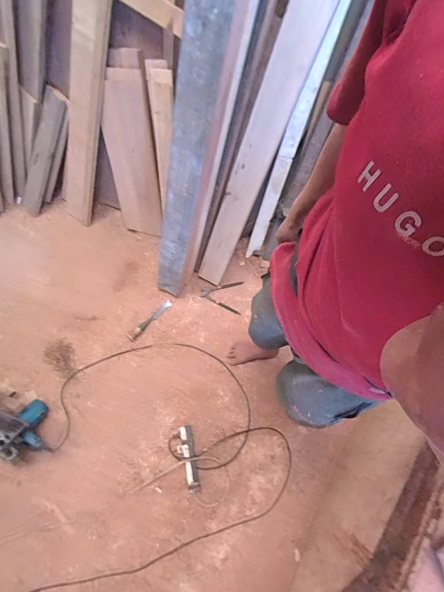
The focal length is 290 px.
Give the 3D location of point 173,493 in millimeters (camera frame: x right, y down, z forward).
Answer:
(-213, 862, 1282)

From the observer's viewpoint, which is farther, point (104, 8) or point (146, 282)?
point (146, 282)

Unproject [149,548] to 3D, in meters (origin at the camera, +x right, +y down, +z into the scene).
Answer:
(-0.300, 1.050, 1.219)

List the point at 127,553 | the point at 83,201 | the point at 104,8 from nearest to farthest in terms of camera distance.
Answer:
the point at 104,8, the point at 127,553, the point at 83,201

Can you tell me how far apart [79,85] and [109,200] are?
550 millimetres

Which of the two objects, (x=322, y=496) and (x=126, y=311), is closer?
(x=322, y=496)

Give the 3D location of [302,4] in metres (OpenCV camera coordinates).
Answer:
(0.218, -0.792, 0.797)

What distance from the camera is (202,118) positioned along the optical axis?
807 millimetres

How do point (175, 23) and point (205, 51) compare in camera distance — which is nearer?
point (205, 51)

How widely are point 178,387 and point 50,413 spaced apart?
604 mm

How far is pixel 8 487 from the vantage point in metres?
1.28

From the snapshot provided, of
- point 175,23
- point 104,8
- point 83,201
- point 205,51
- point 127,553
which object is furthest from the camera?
point 83,201

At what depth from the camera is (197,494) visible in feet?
4.18

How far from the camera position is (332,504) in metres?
1.16

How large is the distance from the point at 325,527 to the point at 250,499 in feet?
1.04

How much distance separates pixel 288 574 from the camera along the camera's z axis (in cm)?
121.4

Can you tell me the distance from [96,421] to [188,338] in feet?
1.84

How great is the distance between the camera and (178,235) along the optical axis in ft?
3.81

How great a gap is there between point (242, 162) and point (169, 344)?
34.55 inches

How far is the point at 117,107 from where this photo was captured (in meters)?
1.24

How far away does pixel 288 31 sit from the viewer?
0.83m

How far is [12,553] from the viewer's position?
1.22m

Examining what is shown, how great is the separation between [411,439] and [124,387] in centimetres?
117.9
